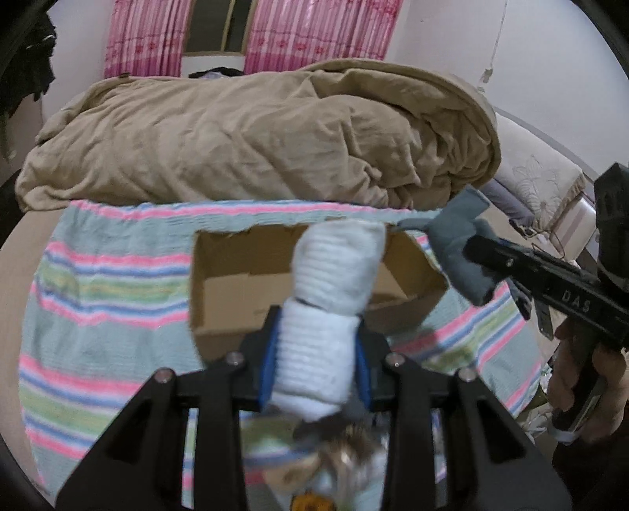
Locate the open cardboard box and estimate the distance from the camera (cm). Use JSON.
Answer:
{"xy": [235, 271], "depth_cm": 27.1}

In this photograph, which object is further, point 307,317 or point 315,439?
point 315,439

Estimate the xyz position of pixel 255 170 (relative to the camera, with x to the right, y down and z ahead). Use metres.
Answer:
(-0.094, -0.138, 0.369)

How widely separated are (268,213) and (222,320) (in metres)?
0.18

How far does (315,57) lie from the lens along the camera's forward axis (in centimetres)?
191.7

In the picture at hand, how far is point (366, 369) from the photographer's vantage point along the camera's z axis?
0.07 metres

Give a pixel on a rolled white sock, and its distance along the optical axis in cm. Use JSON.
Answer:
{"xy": [330, 299], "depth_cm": 9.5}

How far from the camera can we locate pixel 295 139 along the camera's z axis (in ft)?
1.19

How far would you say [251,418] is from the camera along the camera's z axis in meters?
0.17

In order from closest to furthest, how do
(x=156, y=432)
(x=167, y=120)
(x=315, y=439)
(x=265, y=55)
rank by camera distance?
(x=156, y=432), (x=315, y=439), (x=167, y=120), (x=265, y=55)

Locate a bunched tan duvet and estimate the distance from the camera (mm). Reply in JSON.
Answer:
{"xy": [255, 136], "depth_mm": 359}

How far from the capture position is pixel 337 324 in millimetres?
93

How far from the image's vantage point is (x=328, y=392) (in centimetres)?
8.2

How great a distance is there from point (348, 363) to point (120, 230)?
1.124 feet

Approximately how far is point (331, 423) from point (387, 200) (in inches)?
16.90

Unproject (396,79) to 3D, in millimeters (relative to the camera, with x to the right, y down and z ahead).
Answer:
(167, -349, 367)

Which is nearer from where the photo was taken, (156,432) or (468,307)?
(156,432)

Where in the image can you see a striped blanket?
(105,299)

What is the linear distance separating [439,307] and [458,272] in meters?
0.17

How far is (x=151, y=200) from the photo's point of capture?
34.4 cm

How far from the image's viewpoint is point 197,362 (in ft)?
0.62
